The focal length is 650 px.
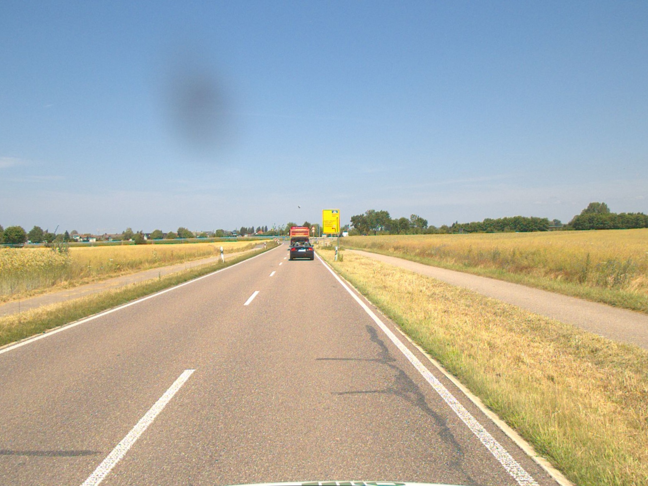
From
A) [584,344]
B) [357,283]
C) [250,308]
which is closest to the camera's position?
[584,344]

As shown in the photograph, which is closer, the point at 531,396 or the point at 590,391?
the point at 531,396

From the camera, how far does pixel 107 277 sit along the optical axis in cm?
3385

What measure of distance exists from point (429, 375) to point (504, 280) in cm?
1884

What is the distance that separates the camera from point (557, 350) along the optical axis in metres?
10.1

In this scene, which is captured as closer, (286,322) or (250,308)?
(286,322)

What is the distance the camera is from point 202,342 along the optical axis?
980 cm

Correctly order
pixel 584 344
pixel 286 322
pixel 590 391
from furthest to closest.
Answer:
pixel 286 322 → pixel 584 344 → pixel 590 391

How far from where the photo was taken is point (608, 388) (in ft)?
23.7

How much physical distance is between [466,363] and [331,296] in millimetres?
9831

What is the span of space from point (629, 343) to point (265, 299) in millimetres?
9021

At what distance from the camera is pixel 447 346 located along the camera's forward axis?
913 centimetres

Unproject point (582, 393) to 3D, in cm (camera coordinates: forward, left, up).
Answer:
(649, -256, -142)

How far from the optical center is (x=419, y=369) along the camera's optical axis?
788 centimetres

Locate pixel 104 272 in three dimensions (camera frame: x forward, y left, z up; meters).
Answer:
(37.51, 12.62, -1.62)

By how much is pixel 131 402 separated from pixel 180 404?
1.70ft

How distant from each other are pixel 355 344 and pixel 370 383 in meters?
2.52

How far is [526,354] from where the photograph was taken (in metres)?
8.97

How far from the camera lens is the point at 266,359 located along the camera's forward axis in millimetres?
8342

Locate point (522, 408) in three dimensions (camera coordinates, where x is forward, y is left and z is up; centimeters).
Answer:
(581, -176, -139)

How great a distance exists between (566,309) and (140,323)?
9756 millimetres

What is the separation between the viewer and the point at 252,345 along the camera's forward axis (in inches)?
375

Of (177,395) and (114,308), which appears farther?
(114,308)
